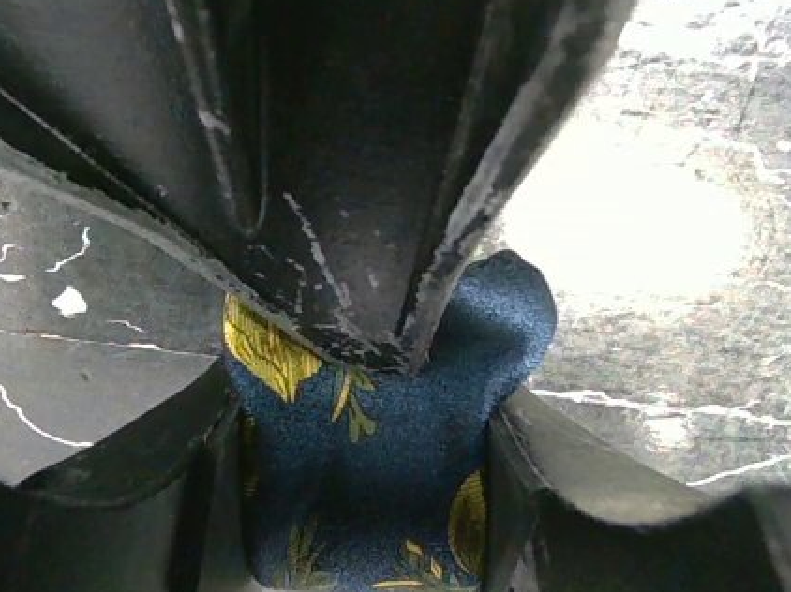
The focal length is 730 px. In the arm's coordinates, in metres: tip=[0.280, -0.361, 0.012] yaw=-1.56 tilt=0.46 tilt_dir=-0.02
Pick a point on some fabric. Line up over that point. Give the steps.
Fabric: at (364, 461)
Spot straight below the gripper: (371, 347)
Error right in the picture: about -0.001 m
Error up in the picture: about 0.008 m, ignoring height (the point only appears below the landing spot because of the viewpoint)
Picture right, in the arm's axes = (cos(yaw), sin(yaw)) = (cos(-1.56), sin(-1.56)) = (0.011, -1.000)
Picture up, in the arm's axes = (-sin(yaw), cos(yaw)) = (1.000, 0.011)
Move = error right * picture right + error up * picture up = -0.001 * (0.011, -1.000) + 0.008 * (1.000, 0.011) = (0.008, 0.001) m
New position = tip + move = (0.280, -0.361) + (0.008, 0.001) = (0.288, -0.360) m
Length of the move = sqrt(0.008^2 + 0.001^2) = 0.008 m
Lined up already (within 0.02 m)? 0.008 < 0.02, so yes
